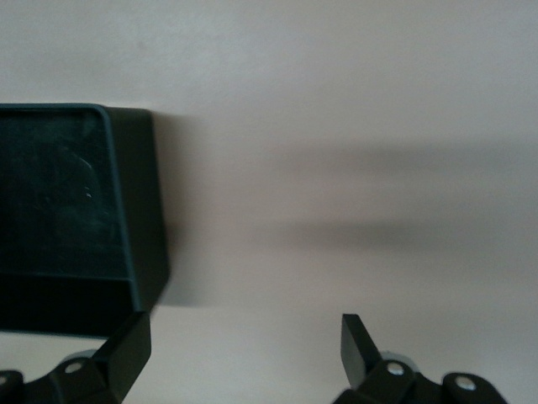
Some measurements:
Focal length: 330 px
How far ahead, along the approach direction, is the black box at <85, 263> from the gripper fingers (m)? Approximately 0.263 m.
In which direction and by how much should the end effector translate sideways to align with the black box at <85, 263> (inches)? About 9.2 in to the left.
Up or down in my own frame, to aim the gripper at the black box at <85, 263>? The gripper should go down.
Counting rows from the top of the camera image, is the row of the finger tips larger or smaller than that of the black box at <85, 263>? The row number is larger for the finger tips.
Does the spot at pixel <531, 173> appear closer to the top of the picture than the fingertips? Yes.
